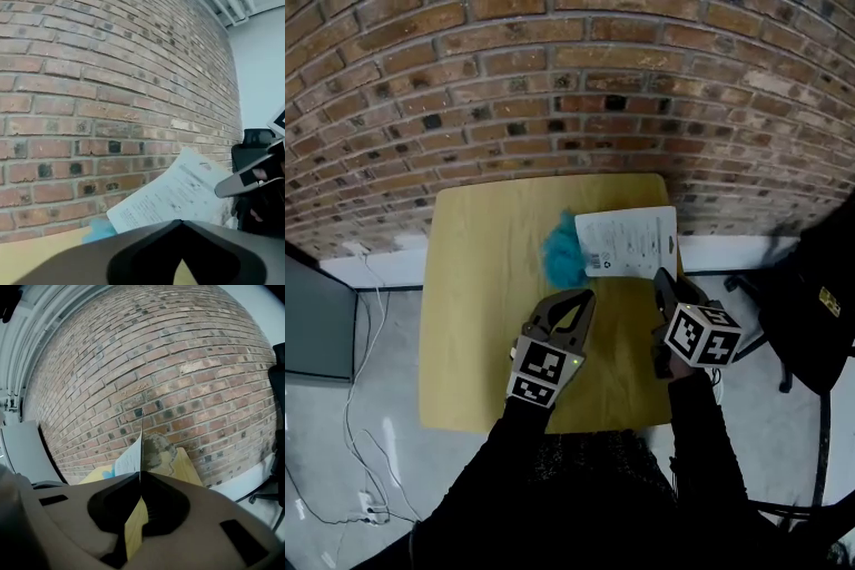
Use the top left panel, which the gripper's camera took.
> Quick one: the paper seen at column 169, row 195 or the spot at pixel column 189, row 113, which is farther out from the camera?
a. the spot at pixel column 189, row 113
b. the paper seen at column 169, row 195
a.
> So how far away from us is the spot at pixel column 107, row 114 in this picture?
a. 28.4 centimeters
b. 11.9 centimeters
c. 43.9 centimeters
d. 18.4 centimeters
c.
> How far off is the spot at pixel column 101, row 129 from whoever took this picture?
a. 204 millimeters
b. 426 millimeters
b.
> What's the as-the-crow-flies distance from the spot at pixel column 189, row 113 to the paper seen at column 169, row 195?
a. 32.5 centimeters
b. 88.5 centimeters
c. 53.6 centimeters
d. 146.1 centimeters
c.
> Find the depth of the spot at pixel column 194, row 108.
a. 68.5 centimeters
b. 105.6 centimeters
a.
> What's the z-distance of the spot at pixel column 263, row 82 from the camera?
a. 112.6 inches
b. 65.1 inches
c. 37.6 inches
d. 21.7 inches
c.
